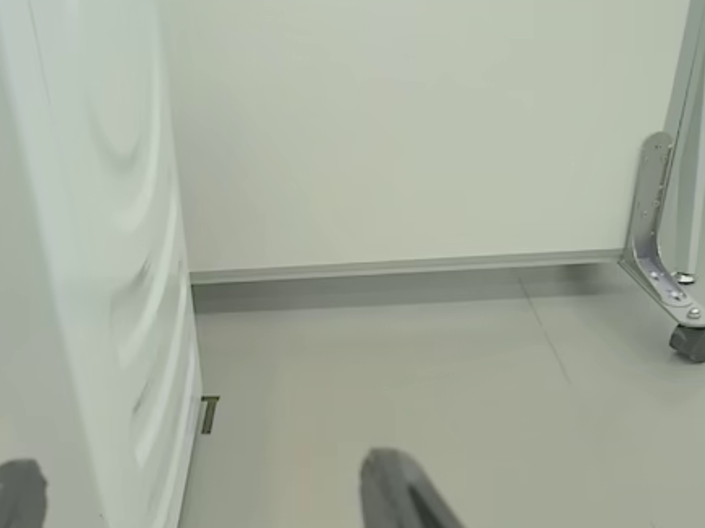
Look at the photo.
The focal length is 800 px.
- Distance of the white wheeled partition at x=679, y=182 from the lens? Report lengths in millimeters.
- 1153 millimeters or so.
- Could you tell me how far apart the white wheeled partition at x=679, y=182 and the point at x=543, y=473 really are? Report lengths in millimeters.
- 491 millimeters
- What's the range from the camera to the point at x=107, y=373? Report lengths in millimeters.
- The depth is 516 millimeters.
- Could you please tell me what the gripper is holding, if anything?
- The gripper does not appear to be holding anything.
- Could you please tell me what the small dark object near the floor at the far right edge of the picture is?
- A caster wheel
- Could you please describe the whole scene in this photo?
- The photo shows a smooth, pale grey floor with a plain off-white panel standing across the background, next to a metal bracket with a dark caster at the right. A white surface with raised, curved ridges stands along the left side. Two grey gripper fingertips are visible at the bottom edge.
